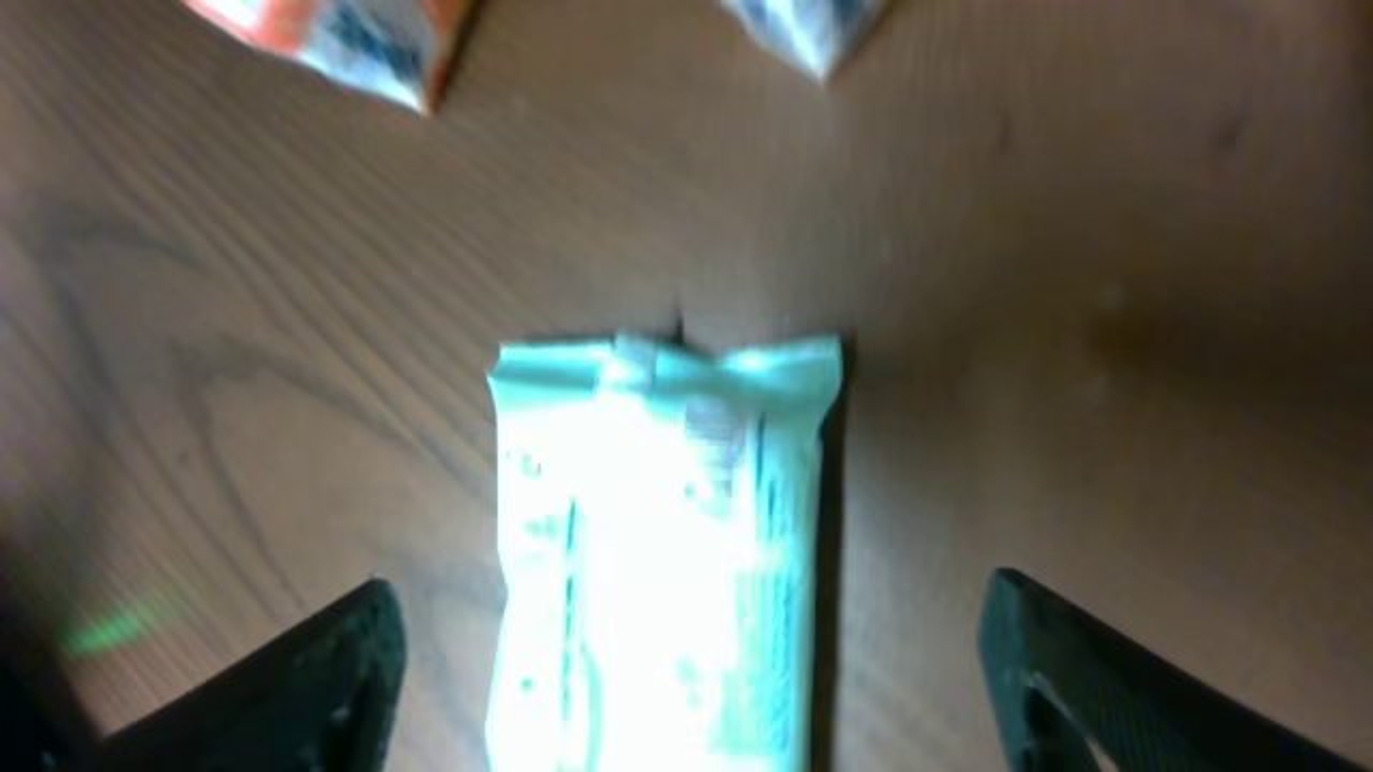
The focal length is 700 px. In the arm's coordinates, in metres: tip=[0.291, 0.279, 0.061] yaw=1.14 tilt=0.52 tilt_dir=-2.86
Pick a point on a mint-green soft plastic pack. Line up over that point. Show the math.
Mint-green soft plastic pack: at (655, 438)
Where the gripper would land: (773, 536)
Gap right in the image ~ -0.027 m
Gap up in the image ~ 0.020 m
Image right, in the arm's axes = (cos(yaw), sin(yaw)) = (cos(1.14), sin(1.14)) = (0.418, 0.909)
Image up, in the arm's axes = (-sin(yaw), cos(yaw)) = (-0.909, 0.418)
Move = gap right * image right + gap up * image up = -0.027 * (0.418, 0.909) + 0.020 * (-0.909, 0.418) = (-0.029, -0.016) m
New position = tip + move = (0.291, 0.279) + (-0.029, -0.016) = (0.262, 0.263) m
Length of the move = sqrt((-0.029)**2 + (-0.016)**2) = 0.033 m
Lined up to begin with (within 0.02 m)? 0.033 >= 0.02, so no
